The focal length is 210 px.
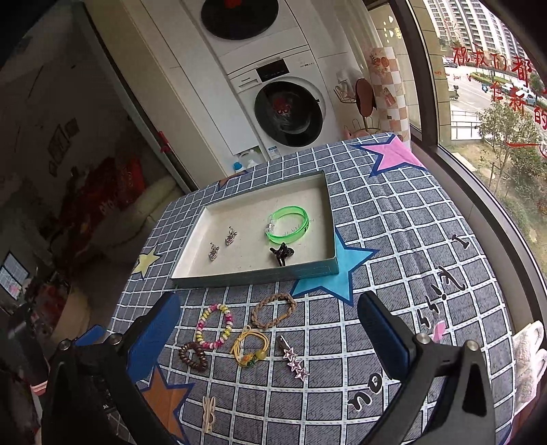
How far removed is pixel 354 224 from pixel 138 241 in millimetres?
1437

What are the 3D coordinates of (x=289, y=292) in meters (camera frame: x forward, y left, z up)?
(0.282, -0.030, -0.080)

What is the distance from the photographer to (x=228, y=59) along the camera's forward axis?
3.400ft

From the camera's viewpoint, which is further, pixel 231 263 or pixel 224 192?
pixel 224 192

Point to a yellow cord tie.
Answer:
[248, 346]

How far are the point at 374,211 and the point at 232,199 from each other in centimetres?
30.3

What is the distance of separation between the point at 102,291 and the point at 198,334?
2259 mm

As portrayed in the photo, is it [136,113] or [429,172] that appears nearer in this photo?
[429,172]

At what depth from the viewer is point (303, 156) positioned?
0.528 m

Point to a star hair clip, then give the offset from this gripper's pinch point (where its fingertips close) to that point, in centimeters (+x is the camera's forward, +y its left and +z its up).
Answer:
(294, 359), offset (7.7, -2.9, -10.6)

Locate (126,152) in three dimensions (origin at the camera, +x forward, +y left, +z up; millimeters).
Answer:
(1627, 1402, 805)

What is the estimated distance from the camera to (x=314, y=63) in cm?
102.5

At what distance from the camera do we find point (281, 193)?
0.441 meters

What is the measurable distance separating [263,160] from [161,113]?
34.80 inches

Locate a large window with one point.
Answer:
(485, 113)

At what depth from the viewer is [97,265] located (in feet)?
6.816

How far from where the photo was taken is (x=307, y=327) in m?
0.236

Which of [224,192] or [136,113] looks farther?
[136,113]

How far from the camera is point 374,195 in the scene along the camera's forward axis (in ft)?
1.076

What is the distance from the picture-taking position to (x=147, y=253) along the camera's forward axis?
21.43 inches
